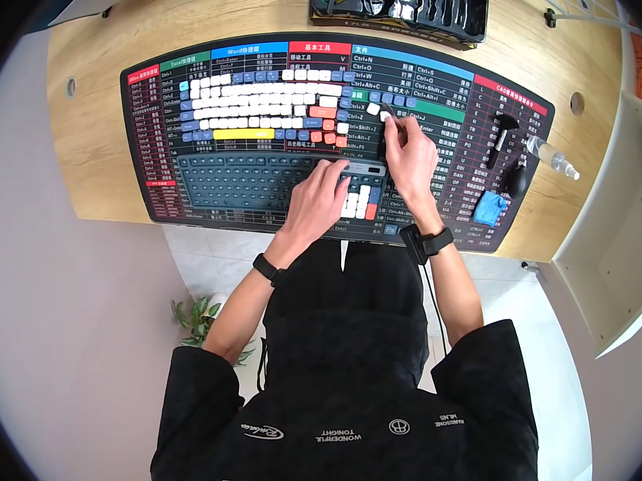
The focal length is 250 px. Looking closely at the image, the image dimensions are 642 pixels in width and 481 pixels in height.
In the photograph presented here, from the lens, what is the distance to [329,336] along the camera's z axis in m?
0.428

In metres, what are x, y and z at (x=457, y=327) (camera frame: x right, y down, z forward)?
(0.217, 0.139, 0.333)

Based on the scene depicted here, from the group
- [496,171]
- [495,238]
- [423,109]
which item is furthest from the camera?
[495,238]

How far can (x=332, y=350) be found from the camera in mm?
402

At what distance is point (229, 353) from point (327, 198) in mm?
295

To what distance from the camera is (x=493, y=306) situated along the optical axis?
1590 millimetres

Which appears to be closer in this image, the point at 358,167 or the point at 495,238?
the point at 358,167

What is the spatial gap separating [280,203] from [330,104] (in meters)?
0.212

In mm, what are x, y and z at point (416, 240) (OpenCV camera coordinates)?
(160, 0, 390)

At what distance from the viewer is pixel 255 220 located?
1.704 feet

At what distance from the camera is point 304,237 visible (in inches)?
15.25

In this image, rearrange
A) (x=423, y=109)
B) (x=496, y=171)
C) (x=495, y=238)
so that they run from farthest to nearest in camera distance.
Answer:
(x=495, y=238) → (x=496, y=171) → (x=423, y=109)

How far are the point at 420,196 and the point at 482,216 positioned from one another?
214 millimetres

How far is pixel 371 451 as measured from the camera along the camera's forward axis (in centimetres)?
17.1

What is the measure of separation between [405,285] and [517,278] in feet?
5.258

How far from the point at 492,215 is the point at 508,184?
0.254ft

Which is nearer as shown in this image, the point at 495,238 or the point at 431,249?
the point at 431,249

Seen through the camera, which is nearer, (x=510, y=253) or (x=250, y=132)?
(x=250, y=132)

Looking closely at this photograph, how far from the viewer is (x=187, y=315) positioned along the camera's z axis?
2.098m

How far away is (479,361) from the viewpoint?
0.250 meters

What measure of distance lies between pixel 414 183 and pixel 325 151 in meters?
0.161

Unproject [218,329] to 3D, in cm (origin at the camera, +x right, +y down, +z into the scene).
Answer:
(-16.7, 14.3, 35.5)

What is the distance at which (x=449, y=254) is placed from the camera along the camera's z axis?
0.342 meters
